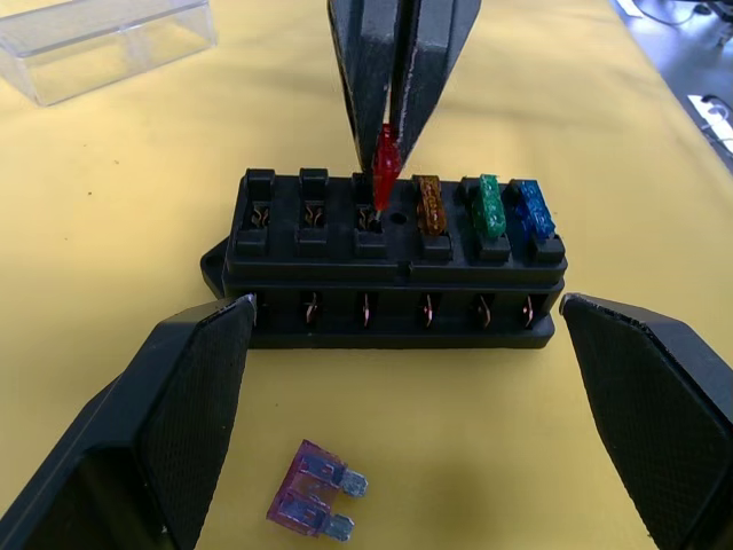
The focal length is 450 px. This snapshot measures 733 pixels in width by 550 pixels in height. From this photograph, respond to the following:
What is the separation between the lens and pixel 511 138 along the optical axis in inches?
8.13

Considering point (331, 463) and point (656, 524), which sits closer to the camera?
point (656, 524)

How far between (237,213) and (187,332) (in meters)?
0.057

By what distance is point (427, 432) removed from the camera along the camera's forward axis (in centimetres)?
11.8

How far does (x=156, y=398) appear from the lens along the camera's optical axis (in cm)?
6.0

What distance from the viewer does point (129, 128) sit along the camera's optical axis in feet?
0.606

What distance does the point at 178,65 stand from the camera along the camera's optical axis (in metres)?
0.220

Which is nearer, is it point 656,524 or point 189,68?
point 656,524

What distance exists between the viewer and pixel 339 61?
111mm

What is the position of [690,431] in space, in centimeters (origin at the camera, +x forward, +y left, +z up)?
(6.3, -4.6, -2.2)

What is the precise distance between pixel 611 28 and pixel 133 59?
0.986ft

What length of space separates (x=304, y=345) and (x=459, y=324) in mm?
45

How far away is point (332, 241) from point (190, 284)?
0.171 feet

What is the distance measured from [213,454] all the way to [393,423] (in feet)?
0.178

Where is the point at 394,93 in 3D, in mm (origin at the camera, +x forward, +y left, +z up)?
(110, -7, 44)

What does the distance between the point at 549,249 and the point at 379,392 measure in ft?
0.197

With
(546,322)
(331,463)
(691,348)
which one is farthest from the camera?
(546,322)

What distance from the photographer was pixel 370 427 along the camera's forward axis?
118mm

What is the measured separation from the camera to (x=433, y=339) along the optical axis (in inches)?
5.04

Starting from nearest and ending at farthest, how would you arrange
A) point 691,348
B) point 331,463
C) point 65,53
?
point 691,348 < point 331,463 < point 65,53

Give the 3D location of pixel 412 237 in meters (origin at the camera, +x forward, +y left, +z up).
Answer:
(0.124, -0.012, 0.010)

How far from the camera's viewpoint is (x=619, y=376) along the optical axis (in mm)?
81

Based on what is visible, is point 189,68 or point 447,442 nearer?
point 447,442
